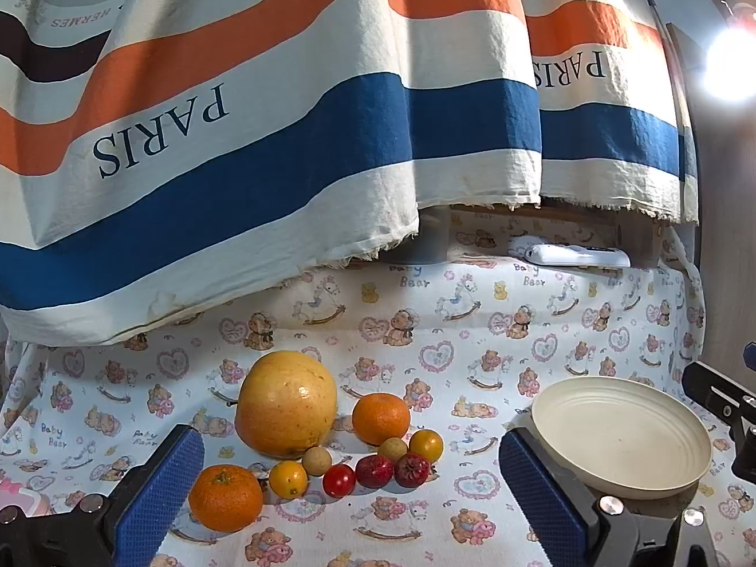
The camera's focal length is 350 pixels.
- If pixel rows were numbered from the bottom of the photo upward, which of the grapefruit or the mandarin seen at column 226, row 498 would sit on a lower-numbered row? Answer in JSON.
- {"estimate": "the mandarin"}
- If the gripper ignored the item closer to the image's top edge, which of the mandarin seen at column 226, row 498 or the grapefruit would it pick? Answer in JSON.
- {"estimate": "the mandarin"}
